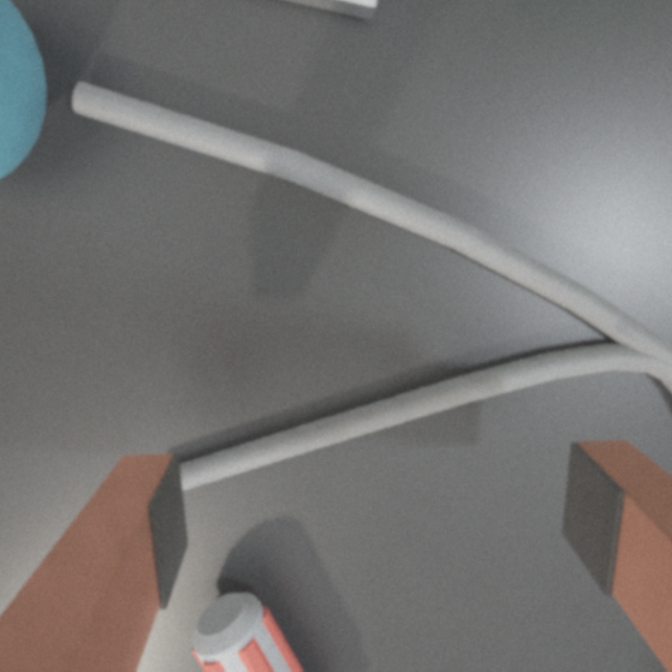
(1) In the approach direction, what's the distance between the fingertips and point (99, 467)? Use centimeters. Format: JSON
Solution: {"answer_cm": 3.4}
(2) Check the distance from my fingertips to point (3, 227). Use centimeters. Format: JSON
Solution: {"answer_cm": 10.0}
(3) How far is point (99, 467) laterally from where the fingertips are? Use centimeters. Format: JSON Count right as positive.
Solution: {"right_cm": -6.6}
